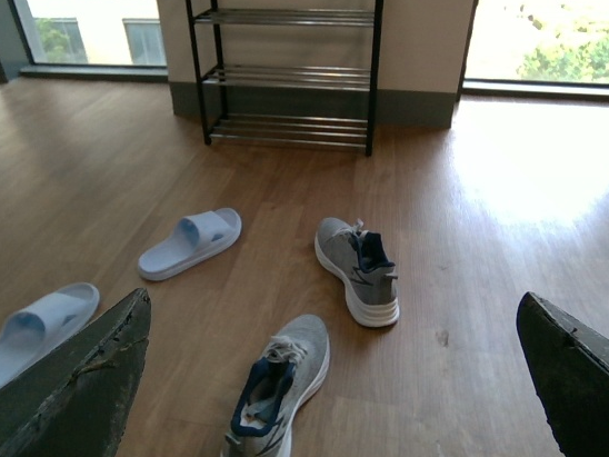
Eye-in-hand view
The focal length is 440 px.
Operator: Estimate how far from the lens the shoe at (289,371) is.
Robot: 57 centimeters.
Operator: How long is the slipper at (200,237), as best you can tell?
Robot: 23 centimeters.
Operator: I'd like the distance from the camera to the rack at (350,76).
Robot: 136 centimeters.
